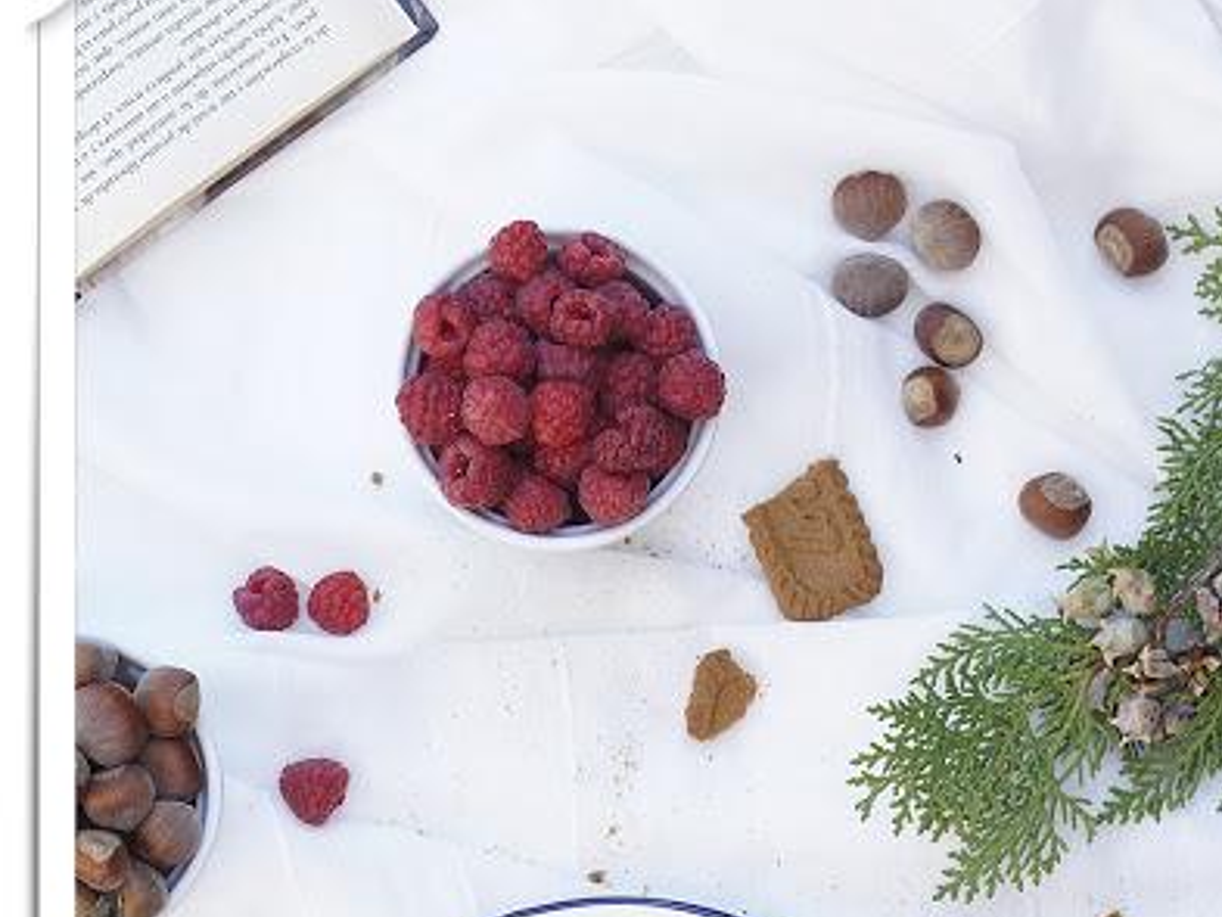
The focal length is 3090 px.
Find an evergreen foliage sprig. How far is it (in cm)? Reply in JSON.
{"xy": [1195, 645], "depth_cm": 92.7}
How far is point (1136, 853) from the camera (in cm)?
94.2
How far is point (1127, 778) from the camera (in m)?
0.944
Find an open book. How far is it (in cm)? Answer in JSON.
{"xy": [212, 88], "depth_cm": 92.7}
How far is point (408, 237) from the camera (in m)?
0.951
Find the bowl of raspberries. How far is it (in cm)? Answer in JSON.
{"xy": [561, 387], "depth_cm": 90.1}
